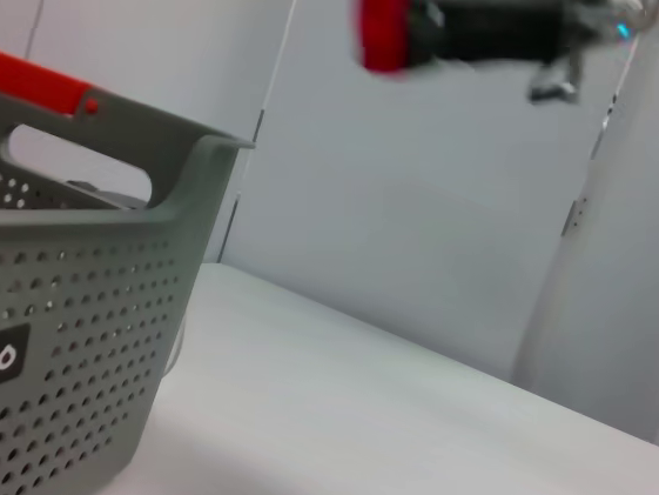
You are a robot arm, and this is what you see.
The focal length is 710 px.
Operator: Taking depth into account, what's the distance between the surface at (633, 78) and the surface at (180, 75)? In centimetres, please. Leave out the unit.
Robot: 49.9
Operator: Say which is more distant from the camera: the surface at (228, 198) or the surface at (180, 75).
Robot: surface at (228, 198)
Operator: How far from the camera would you say the surface at (424, 292) is? In centimetres, please. Leave out the unit.
Robot: 87.4
Operator: Work out whether the surface at (27, 259) or the surface at (633, 78) is the more distant one.
Robot: surface at (633, 78)
Operator: The surface at (133, 287) to the surface at (424, 292), how far? In centimetres, please. Leave out the unit.
Robot: 59.2
Operator: Would you say the surface at (582, 160) or the surface at (133, 287) is farther from the camera?
Robot: surface at (582, 160)
Operator: The surface at (582, 160) from the surface at (228, 198), distance? In centimetres, please. Leave out the unit.
Robot: 42.8
